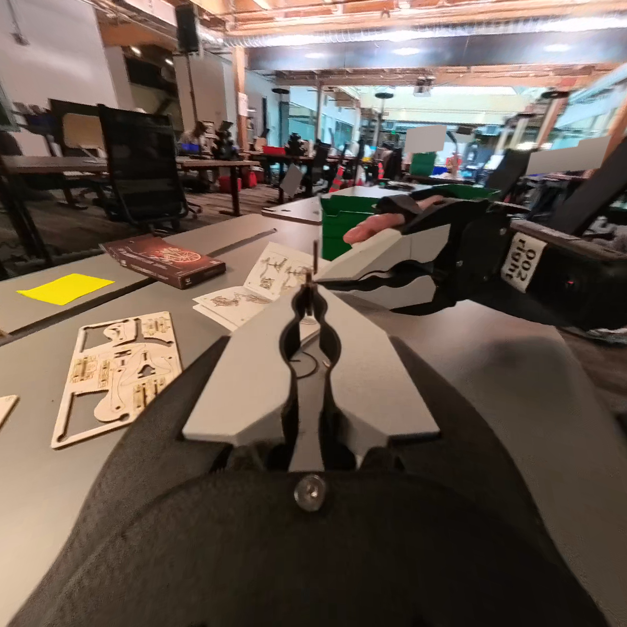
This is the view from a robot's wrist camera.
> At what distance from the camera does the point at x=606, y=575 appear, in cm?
15.1 cm.
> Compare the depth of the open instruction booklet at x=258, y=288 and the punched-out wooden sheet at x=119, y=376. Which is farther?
The open instruction booklet.
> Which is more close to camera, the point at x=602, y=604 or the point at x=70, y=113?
The point at x=602, y=604.
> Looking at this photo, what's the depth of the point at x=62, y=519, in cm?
15.5 cm.
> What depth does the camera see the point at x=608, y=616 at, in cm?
13.7 cm.
